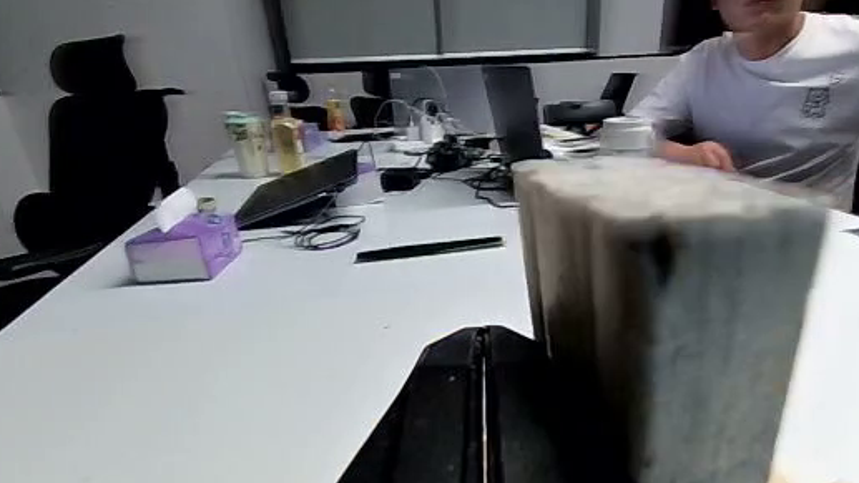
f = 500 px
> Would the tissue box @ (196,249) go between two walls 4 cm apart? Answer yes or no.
no
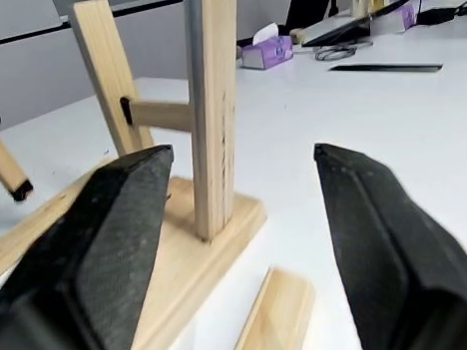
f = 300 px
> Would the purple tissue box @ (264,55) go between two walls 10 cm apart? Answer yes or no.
yes
